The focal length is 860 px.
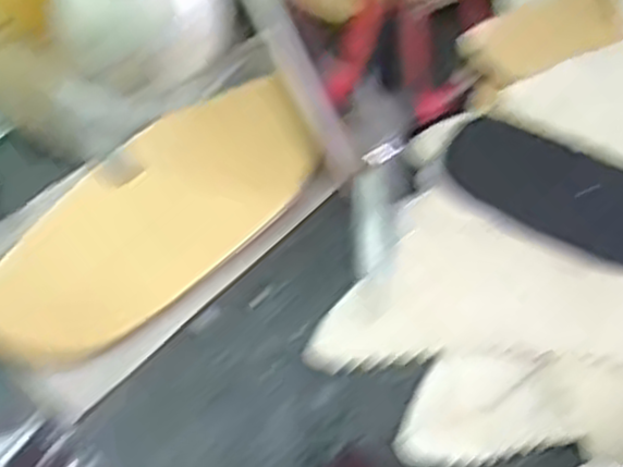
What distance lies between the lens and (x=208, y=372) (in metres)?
0.341

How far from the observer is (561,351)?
1.122 ft

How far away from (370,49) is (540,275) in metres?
0.131

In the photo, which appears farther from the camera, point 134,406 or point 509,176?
point 509,176

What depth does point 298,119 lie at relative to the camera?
367 millimetres

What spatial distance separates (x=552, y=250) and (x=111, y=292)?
0.186m

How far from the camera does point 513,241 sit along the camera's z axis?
370mm

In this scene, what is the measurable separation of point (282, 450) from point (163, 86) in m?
0.158

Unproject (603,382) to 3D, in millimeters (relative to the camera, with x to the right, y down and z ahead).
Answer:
(115, 59, 334)

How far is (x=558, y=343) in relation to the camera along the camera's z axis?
1.127 ft

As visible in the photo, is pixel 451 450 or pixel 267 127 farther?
pixel 267 127

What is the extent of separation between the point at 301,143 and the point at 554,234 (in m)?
0.116

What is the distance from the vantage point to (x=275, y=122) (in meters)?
0.364

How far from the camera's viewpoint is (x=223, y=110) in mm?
362

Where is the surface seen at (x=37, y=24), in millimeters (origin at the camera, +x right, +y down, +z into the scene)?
(-113, -86, 365)

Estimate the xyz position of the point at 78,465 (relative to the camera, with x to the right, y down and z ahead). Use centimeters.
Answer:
(-8.8, 8.7, 31.6)

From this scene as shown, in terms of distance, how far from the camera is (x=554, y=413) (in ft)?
1.089

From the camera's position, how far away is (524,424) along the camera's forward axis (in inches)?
13.02

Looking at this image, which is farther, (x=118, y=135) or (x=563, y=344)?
(x=118, y=135)

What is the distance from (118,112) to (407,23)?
0.141m

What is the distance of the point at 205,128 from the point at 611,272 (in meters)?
0.180
